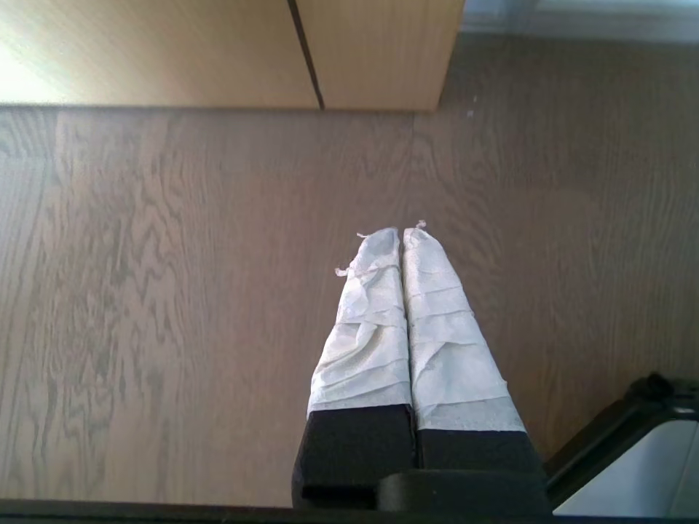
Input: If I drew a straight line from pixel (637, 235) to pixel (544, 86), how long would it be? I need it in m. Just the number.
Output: 0.242
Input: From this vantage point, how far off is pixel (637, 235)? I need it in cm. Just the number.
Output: 63.3
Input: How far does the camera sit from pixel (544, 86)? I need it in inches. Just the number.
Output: 26.0
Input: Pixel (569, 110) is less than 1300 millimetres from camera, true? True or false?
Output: True
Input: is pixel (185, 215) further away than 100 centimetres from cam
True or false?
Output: False
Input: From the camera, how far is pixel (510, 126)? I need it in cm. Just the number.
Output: 65.7
